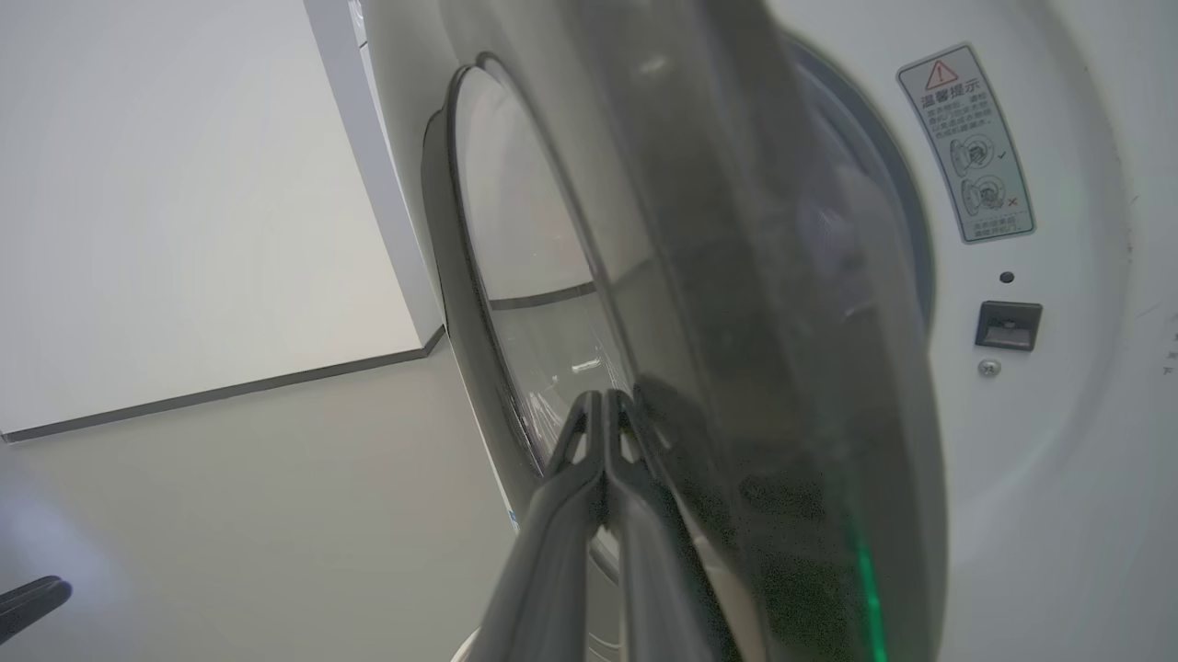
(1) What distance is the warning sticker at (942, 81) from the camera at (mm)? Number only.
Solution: 169
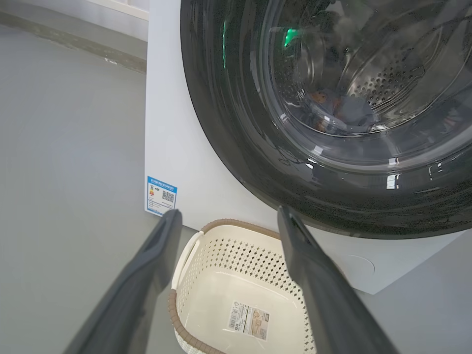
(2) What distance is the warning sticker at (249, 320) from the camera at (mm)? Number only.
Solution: 455
